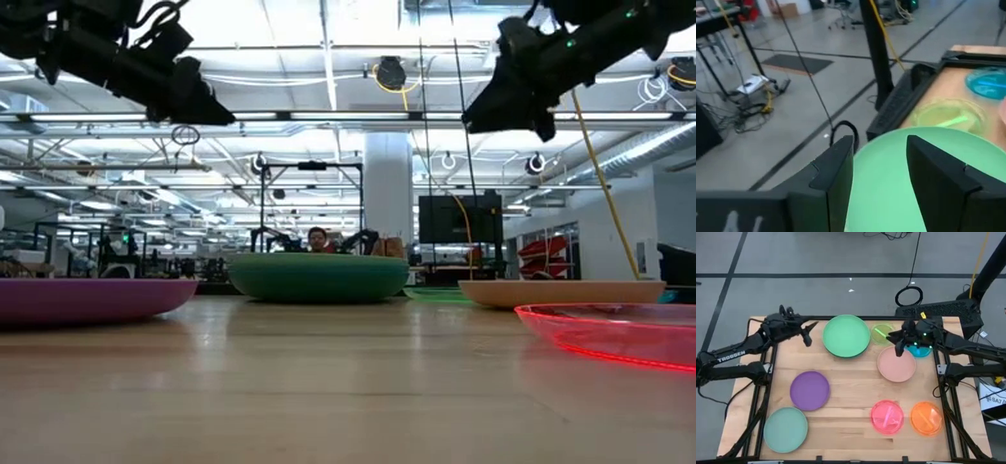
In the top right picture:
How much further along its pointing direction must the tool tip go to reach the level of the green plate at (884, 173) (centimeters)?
18.5 cm
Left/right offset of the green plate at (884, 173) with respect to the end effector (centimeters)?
2.3 cm right
